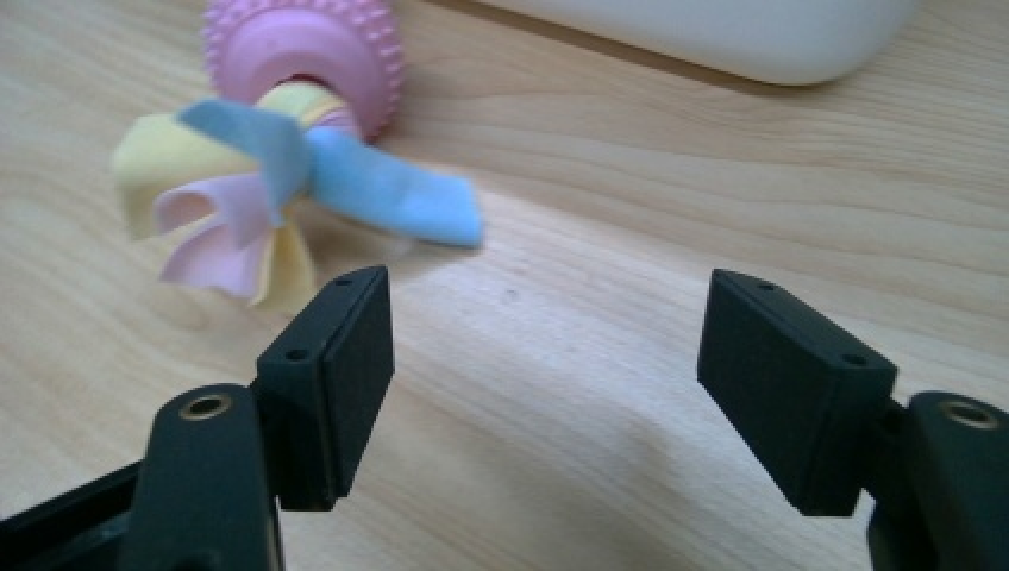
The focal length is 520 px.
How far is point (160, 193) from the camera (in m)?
0.12
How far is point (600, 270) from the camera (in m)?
0.15
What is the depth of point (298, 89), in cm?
13.5
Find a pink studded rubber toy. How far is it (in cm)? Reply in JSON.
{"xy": [274, 41], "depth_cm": 13.2}
